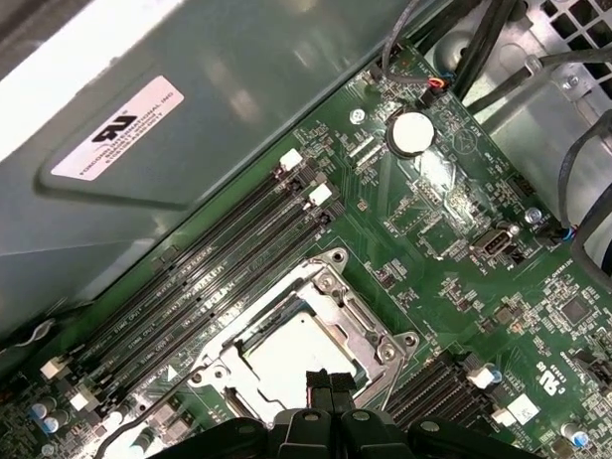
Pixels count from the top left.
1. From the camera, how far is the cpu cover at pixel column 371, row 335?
194 mm
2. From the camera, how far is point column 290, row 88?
149 mm
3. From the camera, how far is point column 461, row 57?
207 mm
